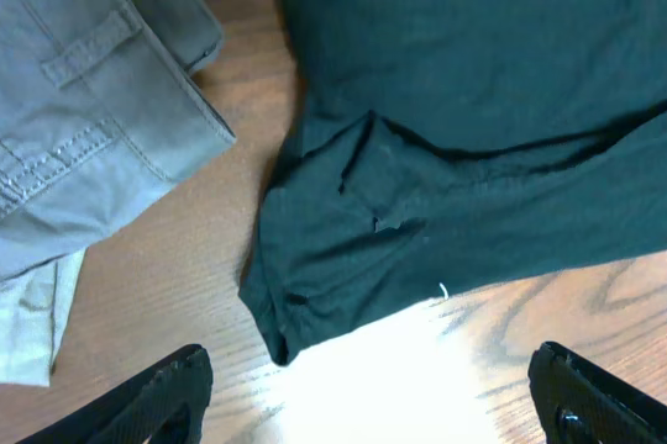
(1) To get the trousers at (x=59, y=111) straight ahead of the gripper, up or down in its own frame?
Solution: up
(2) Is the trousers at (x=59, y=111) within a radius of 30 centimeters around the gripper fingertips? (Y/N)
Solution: Y
